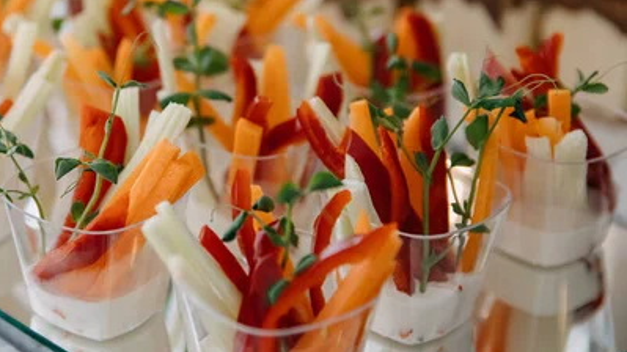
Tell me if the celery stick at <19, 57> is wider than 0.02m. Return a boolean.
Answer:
False
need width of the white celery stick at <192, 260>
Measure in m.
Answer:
Approximately 0.009m.
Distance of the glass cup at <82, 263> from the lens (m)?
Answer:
Approximately 0.627m.
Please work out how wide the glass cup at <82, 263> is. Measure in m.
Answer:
Approximately 0.072m.
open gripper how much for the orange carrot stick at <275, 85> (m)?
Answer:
Approximately 0.012m.
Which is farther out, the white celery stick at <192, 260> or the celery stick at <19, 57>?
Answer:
The celery stick.
